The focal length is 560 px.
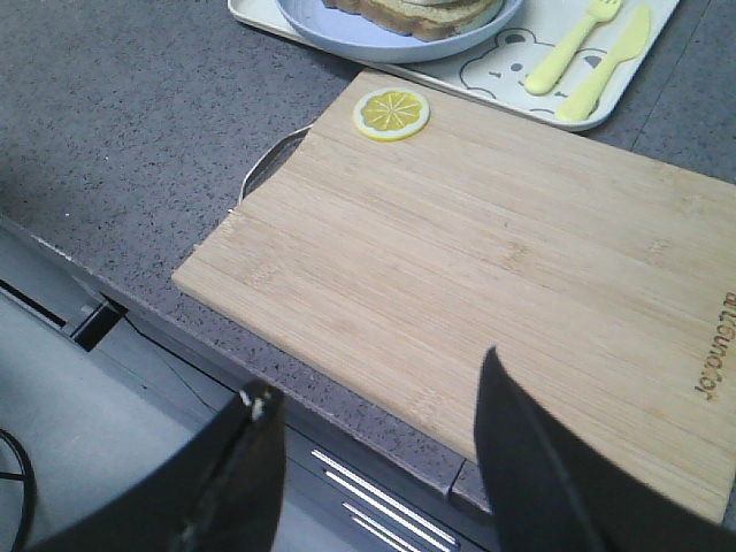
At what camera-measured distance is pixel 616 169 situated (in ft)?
1.259

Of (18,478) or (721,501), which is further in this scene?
(18,478)

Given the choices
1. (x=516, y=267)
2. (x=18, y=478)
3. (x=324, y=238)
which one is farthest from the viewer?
(x=18, y=478)

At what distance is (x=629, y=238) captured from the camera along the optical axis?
1.154ft

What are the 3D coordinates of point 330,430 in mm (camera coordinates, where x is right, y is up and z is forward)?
(-20, -100, 337)

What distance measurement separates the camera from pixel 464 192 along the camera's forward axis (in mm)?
387

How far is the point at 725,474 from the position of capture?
271mm

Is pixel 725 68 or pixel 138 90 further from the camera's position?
pixel 138 90

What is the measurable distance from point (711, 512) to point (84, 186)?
45.3cm

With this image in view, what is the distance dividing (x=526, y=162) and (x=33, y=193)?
37.3 centimetres

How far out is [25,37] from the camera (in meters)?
0.564

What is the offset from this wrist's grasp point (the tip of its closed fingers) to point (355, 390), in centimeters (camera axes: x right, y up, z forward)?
(-0.8, -4.1, 20.7)

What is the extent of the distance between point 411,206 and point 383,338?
10.1cm

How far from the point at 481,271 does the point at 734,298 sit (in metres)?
0.140

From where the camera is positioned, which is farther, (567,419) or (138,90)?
(138,90)

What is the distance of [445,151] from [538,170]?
0.218 ft

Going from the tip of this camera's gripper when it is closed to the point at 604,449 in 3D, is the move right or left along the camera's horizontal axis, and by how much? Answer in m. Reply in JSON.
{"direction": "right", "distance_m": 0.116}

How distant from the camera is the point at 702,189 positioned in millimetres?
367

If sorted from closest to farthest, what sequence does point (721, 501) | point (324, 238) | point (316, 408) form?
point (721, 501) < point (316, 408) < point (324, 238)

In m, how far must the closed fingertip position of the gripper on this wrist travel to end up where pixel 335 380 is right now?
0.217

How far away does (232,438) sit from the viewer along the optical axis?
88 millimetres

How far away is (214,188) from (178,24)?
0.227 meters

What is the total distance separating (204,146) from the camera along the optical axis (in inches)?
17.95

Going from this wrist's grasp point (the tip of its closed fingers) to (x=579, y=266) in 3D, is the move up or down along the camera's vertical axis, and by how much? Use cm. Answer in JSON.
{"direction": "up", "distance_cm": 3.0}

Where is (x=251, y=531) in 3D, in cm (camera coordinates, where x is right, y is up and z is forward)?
(-1.7, -3.9, 8.4)

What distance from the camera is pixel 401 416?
1.025 feet

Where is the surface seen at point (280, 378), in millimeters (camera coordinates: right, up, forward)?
(-50, -69, 335)
